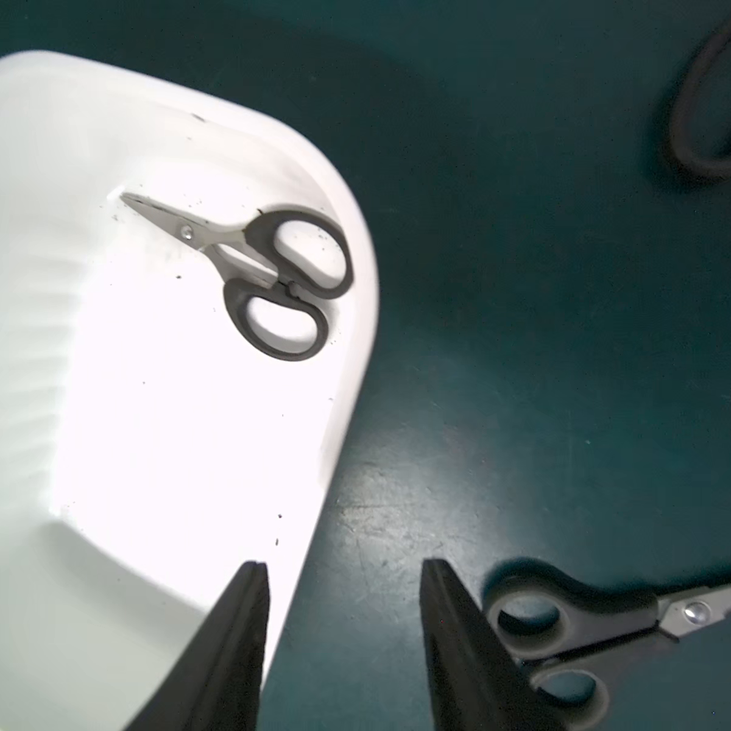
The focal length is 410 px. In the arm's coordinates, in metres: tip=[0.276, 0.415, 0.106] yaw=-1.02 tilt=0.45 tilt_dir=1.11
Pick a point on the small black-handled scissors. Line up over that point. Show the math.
Small black-handled scissors: pixel (250, 282)
Where the gripper would land: (386, 467)
Error right in the picture: about -0.060 m
Error up in the picture: about 0.077 m
Picture right, in the arm's axes = (cos(yaw), sin(yaw)) = (cos(-1.02), sin(-1.02)) = (0.523, -0.852)
Picture up, in the arm's axes = (-sin(yaw), cos(yaw)) = (0.852, 0.523)
Move = error right * picture right + error up * picture up = -0.060 * (0.523, -0.852) + 0.077 * (0.852, 0.523) = (0.034, 0.091) m
Goal = tip + move = (0.276, 0.415) + (0.034, 0.091) = (0.310, 0.506) m
Length of the move = sqrt(0.034^2 + 0.091^2) = 0.097 m
Lined up to begin with (within 0.02 m)? 0.097 >= 0.02, so no
